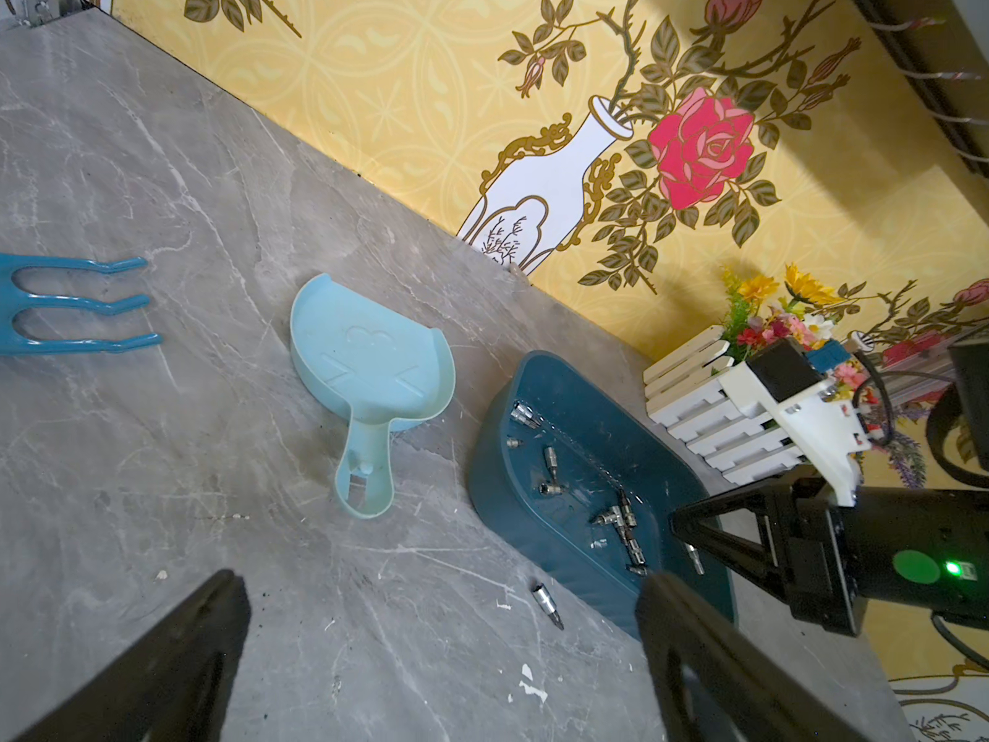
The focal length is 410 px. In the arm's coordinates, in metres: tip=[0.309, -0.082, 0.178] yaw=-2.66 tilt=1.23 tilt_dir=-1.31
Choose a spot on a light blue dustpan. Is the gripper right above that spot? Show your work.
Light blue dustpan: pixel (373, 362)
Spot straight below the gripper: (260, 670)
Offset right in the picture ≈ 0.040 m
Offset up in the picture ≈ 0.207 m
Picture right, in the arm's axes = (cos(yaw), sin(yaw)) = (cos(-2.66), sin(-2.66)) = (-0.886, -0.463)
Picture up, in the arm's axes = (-sin(yaw), cos(yaw)) = (0.463, -0.886)
Move = offset right × picture right + offset up × picture up = 0.040 × (-0.886, -0.463) + 0.207 × (0.463, -0.886) = (0.060, -0.202) m
New position = tip + move = (0.309, -0.082) + (0.060, -0.202) = (0.369, -0.284) m
Length of the move = √(0.060² + (-0.202)²) = 0.211 m
Lined up (within 0.02 m)? 0.211 ≥ 0.02, so no
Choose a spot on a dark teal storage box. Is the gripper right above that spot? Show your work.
Dark teal storage box: pixel (608, 452)
Spot straight below the gripper: (260, 670)
Offset right in the picture ≈ 0.294 m
Offset up in the picture ≈ 0.183 m
Picture right, in the arm's axes = (cos(yaw), sin(yaw)) = (cos(-2.66), sin(-2.66)) = (-0.886, -0.463)
Picture up, in the arm's axes = (-sin(yaw), cos(yaw)) = (0.463, -0.886)
Move = offset right × picture right + offset up × picture up = 0.294 × (-0.886, -0.463) + 0.183 × (0.463, -0.886) = (-0.176, -0.298) m
New position = tip + move = (0.309, -0.082) + (-0.176, -0.298) = (0.133, -0.380) m
Length of the move = √((-0.176)² + (-0.298)²) = 0.346 m
Lined up (within 0.02 m)? 0.346 ≥ 0.02, so no
